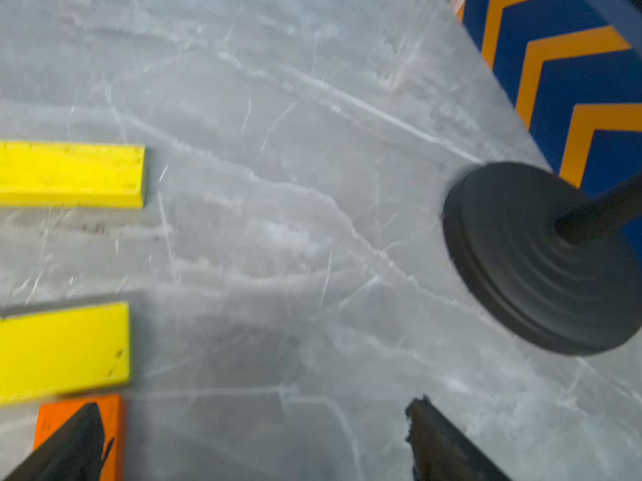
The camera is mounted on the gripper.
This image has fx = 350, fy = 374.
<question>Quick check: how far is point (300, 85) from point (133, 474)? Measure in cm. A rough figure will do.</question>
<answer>About 24cm apart.</answer>
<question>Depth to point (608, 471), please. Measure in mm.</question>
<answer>Its depth is about 194mm.</answer>
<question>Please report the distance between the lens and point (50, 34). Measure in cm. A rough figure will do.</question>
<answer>It's 20cm away.</answer>
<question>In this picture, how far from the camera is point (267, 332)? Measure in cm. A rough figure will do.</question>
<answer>Point (267, 332) sits about 17cm away.</answer>
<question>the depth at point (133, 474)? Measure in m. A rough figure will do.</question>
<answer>Maybe 0.12m.</answer>
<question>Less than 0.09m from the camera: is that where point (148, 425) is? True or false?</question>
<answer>false</answer>
